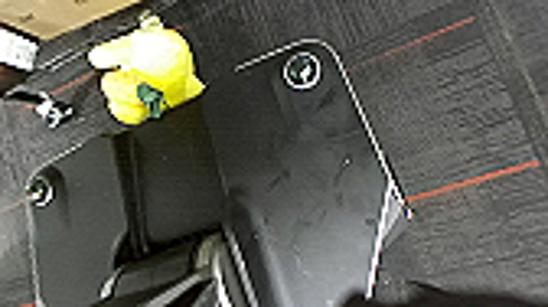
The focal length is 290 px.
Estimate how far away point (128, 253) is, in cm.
48.7
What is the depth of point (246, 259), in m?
0.394
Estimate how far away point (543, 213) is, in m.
0.583
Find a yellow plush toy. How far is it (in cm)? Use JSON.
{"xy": [151, 83], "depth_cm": 61.8}
